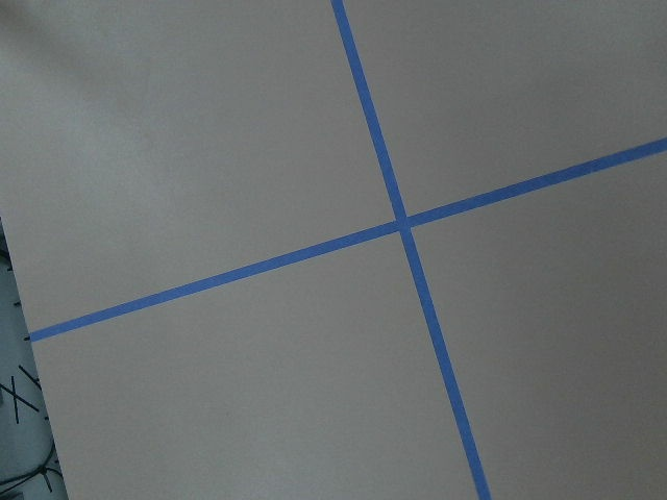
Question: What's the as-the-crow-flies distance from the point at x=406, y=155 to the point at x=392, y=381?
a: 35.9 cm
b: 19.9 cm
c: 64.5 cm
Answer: b

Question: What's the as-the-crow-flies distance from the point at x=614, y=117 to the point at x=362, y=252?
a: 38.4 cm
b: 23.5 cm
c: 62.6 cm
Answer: b

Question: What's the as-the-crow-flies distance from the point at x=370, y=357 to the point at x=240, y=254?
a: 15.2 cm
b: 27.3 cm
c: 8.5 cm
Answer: a

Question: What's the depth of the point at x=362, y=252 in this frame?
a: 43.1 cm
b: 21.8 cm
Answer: a

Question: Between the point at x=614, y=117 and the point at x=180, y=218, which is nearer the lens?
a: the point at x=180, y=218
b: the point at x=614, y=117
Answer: b

